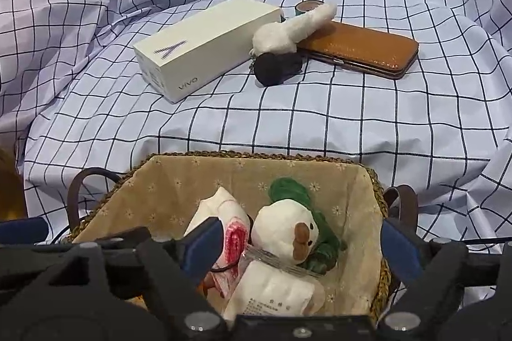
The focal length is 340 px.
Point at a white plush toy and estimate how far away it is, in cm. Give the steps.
Location: (278, 38)
Endpoints: (252, 48), (332, 19)
Span in pixels = √((332 - 252)² + (48 - 19)²) = 85 px
Real span ≈ 10.3 cm
Depth = focal length × real span / span in pixels = 340 × 10.3 / 85 = 41.2 cm
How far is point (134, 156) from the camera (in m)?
0.332
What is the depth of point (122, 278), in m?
0.073
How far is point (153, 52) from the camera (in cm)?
36.6
